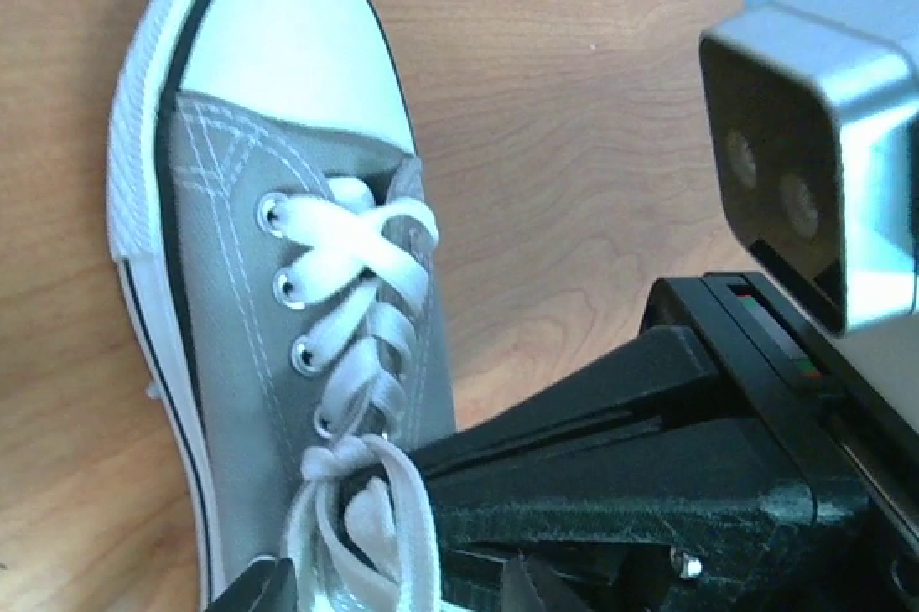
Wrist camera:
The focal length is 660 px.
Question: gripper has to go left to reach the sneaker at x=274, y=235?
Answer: Yep

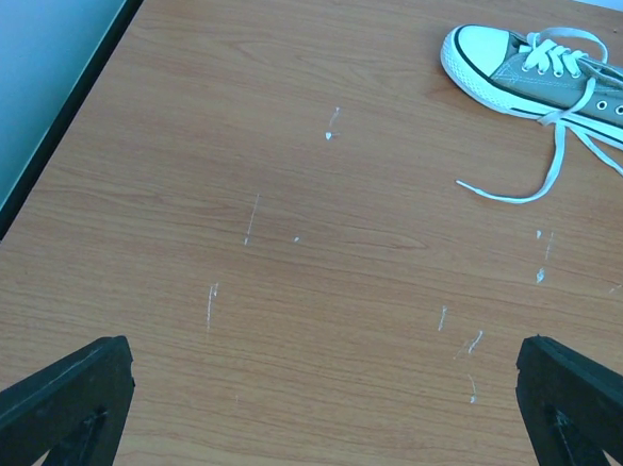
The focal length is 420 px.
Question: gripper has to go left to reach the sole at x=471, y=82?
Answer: Nope

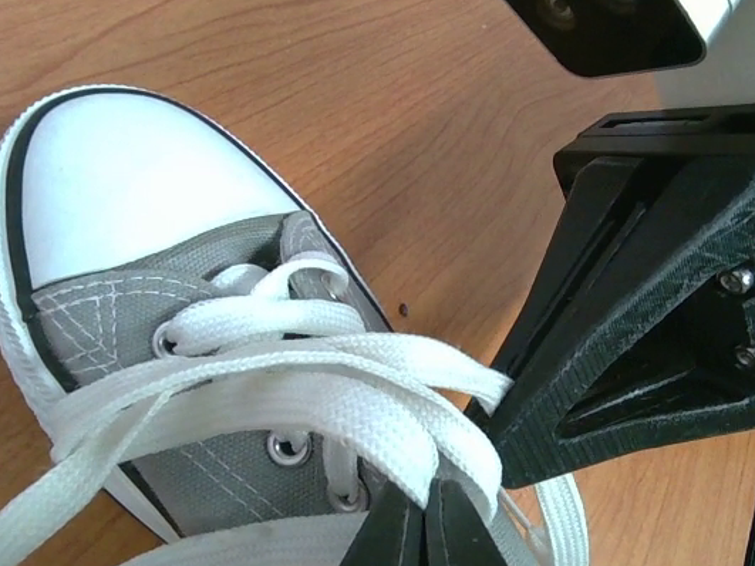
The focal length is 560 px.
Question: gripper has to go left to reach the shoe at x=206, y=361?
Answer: Yep

